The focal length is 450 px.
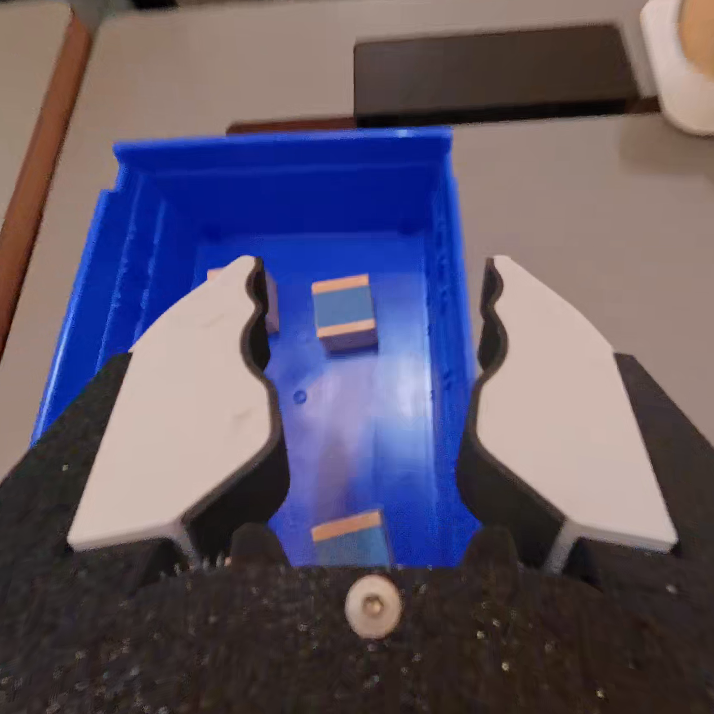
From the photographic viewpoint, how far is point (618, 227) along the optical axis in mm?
333

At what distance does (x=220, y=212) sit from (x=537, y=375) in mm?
306

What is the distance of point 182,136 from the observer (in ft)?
1.31

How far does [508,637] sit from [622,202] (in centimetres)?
38.0

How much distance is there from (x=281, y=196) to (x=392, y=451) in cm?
19.2

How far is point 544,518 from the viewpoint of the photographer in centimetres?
6.6

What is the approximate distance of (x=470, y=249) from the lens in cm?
34.3

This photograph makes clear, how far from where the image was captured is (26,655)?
5.5 centimetres

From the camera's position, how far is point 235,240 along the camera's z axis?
364 mm

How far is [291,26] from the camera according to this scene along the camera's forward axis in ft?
1.38

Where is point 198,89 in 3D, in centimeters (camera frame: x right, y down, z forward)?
(-15.2, -26.0, 41.2)

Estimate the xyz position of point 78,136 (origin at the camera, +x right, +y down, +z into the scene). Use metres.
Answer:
(-0.260, -0.210, 0.412)

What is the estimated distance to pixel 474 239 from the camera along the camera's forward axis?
1.131 ft

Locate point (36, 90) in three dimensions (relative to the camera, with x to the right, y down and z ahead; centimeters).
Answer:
(-29.5, -24.9, 40.2)

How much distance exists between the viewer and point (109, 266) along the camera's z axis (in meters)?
0.27
